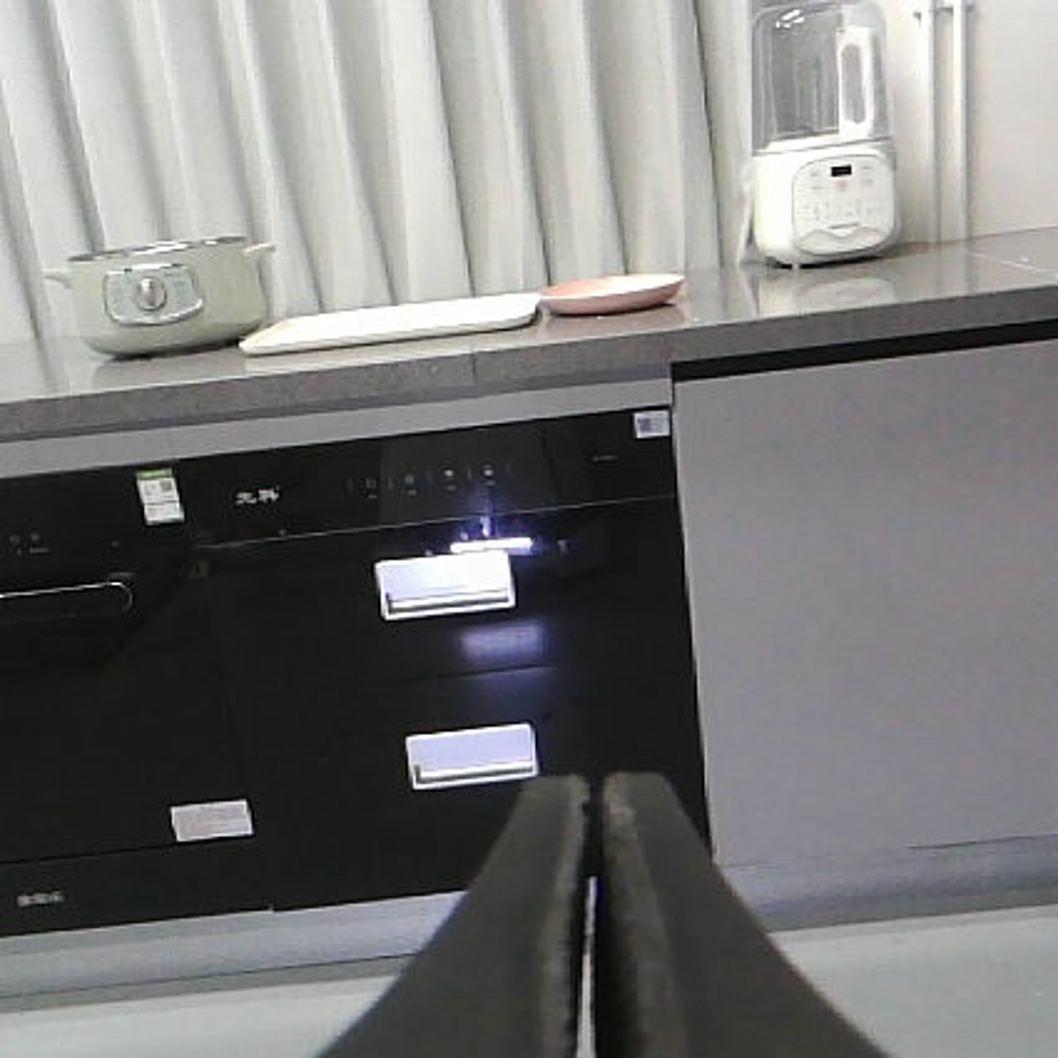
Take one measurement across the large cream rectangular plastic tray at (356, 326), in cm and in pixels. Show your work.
Physical span ≈ 38.4 cm
Endpoints: (244, 339), (536, 307)
Span in pixels = sqrt((536 - 244)^2 + (339 - 307)^2) = 294 px
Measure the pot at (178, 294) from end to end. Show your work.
Physical span ≈ 24.2 cm
Endpoints: (75, 308), (262, 283)
Span in pixels = sqrt((262 - 75)^2 + (308 - 283)^2) = 189 px
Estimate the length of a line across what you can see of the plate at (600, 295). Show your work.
Physical span ≈ 17.4 cm
Endpoints: (544, 303), (678, 286)
Span in pixels = sqrt((678 - 544)^2 + (303 - 286)^2) = 135 px
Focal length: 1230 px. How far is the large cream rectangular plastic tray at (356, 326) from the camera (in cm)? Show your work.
Depth = focal length * physical span / span in pixels = 1230 * 38.4 / 294 = 160.7 cm
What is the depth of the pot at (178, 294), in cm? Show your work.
Depth = focal length * physical span / span in pixels = 1230 * 24.2 / 189 = 157.5 cm
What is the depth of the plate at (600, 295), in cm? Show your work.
Depth = focal length * physical span / span in pixels = 1230 * 17.4 / 135 = 158.5 cm
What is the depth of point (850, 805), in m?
1.627
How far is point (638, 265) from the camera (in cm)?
202.6
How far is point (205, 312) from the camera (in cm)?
163.3
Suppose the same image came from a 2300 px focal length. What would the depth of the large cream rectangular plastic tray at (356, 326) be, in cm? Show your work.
Depth = focal length * physical span / span in pixels = 2300 * 38.4 / 294 = 300.4 cm
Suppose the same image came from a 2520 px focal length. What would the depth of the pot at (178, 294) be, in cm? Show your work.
Depth = focal length * physical span / span in pixels = 2520 * 24.2 / 189 = 322.7 cm
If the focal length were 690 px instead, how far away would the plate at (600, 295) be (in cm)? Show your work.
Depth = focal length * physical span / span in pixels = 690 * 17.4 / 135 = 88.9 cm
